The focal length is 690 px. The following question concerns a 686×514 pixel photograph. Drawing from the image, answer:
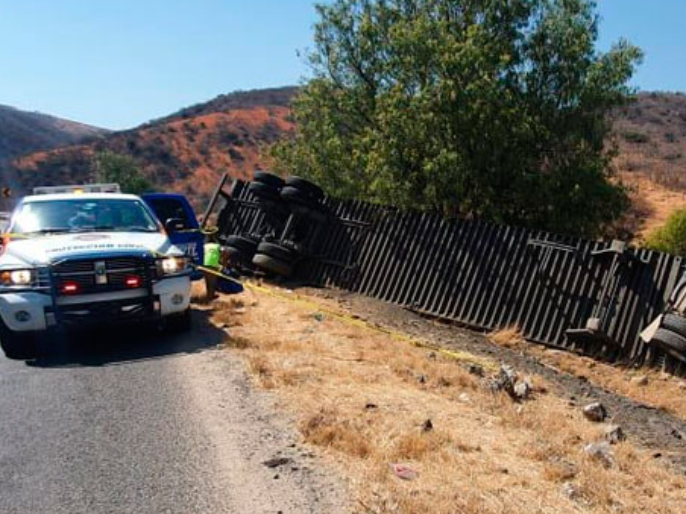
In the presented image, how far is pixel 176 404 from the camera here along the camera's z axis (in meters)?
6.61

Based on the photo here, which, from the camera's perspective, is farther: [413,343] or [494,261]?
[494,261]

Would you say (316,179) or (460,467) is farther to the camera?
(316,179)

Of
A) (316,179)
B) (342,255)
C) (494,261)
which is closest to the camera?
(494,261)

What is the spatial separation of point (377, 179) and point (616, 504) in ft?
44.1

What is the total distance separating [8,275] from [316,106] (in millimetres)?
14114

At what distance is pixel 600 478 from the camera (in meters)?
4.84

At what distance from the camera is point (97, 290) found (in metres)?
8.44

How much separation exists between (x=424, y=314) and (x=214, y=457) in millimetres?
9503

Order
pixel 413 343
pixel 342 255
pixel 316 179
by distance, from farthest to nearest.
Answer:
1. pixel 316 179
2. pixel 342 255
3. pixel 413 343

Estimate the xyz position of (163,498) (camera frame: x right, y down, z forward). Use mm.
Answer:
(-1079, 1502, 4559)

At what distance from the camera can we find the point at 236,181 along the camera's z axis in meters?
18.6

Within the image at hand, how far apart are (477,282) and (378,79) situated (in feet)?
28.5

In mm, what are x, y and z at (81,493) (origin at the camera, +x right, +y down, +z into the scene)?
(-1592, 1485, 4690)

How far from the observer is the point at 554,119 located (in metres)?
17.1

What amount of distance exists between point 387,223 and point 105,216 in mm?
7099

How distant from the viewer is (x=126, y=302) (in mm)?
8569

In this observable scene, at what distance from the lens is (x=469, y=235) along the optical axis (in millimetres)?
14251

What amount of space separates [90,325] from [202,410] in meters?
2.59

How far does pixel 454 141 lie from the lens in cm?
1606

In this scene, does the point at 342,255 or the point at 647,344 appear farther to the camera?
the point at 342,255

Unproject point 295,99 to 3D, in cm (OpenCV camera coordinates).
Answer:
(-135, -494, 2219)

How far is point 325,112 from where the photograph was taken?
20724mm
